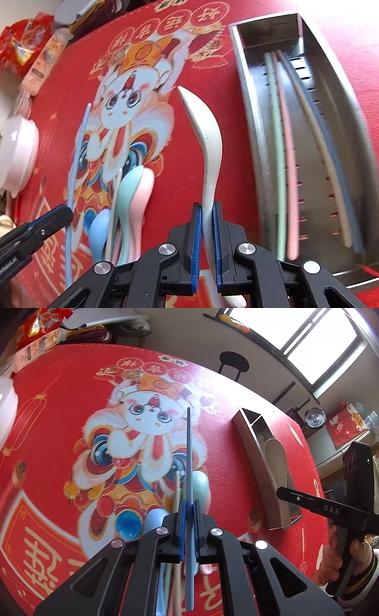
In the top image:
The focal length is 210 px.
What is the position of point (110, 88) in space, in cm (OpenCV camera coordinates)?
(-14.5, -11.9, 34.4)

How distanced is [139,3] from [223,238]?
3.647 feet

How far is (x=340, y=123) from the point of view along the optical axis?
0.157m

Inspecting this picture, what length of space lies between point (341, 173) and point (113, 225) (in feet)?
0.831

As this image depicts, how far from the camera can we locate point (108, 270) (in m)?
0.063

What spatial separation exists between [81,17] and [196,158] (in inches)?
31.71

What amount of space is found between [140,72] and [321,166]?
0.294 meters

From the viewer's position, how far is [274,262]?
6.3 centimetres

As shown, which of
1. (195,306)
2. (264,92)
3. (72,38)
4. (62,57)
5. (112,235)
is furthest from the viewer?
(72,38)

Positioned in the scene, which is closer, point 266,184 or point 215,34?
point 266,184

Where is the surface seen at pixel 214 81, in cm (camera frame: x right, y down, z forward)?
(3.0, -9.0, 24.3)

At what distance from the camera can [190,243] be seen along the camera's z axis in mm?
81

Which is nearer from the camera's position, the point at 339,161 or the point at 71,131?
the point at 339,161

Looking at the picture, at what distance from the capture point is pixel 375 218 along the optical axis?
3.85 inches

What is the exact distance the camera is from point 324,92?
6.89 inches

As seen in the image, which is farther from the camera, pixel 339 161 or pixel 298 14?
pixel 298 14

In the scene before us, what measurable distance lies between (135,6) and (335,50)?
3.206ft

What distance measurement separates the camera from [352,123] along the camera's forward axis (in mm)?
131

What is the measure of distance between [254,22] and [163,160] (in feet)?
0.651

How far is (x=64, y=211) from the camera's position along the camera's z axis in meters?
0.172

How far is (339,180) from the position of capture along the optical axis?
144mm

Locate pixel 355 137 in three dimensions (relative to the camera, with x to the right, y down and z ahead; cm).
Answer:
(13.6, -1.5, 12.9)

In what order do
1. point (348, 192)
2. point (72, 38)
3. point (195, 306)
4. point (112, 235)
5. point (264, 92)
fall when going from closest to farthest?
1. point (348, 192)
2. point (195, 306)
3. point (264, 92)
4. point (112, 235)
5. point (72, 38)
